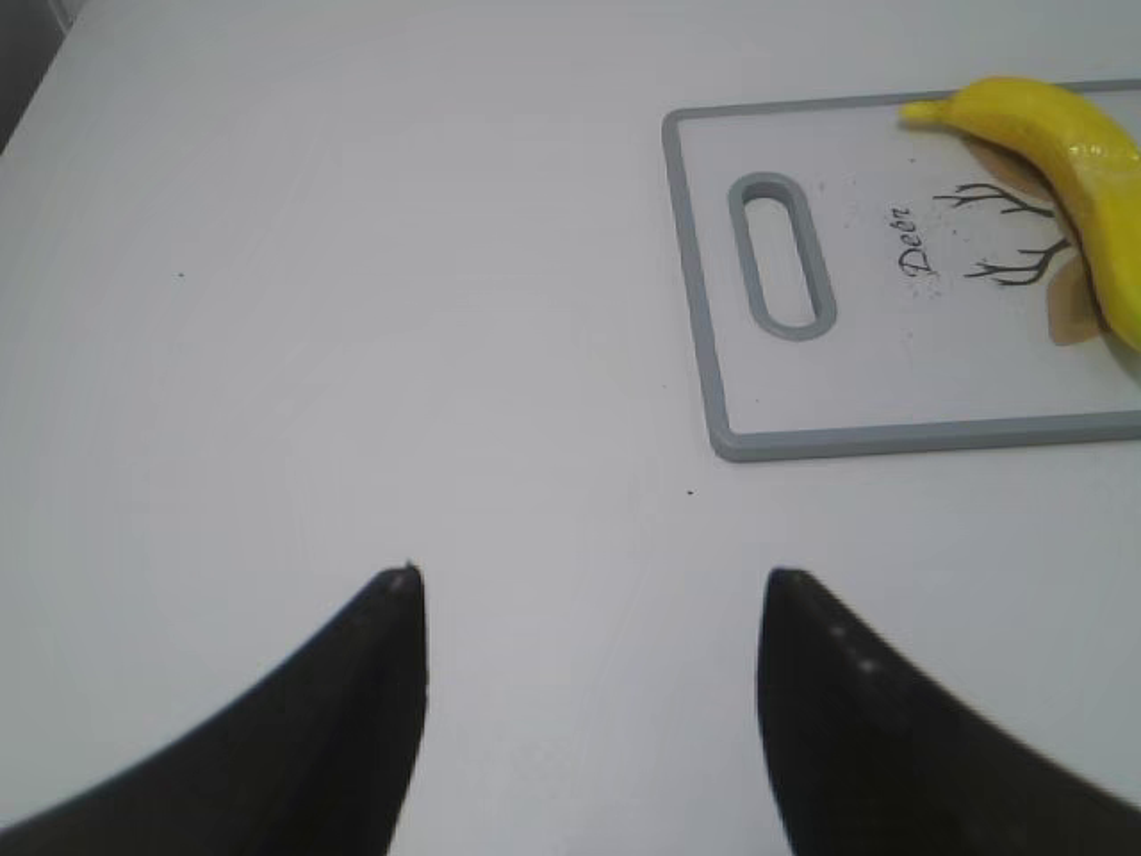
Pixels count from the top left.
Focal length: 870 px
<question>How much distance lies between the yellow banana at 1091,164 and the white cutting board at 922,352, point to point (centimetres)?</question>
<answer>12.7</answer>
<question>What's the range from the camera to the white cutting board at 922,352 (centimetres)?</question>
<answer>39.9</answer>
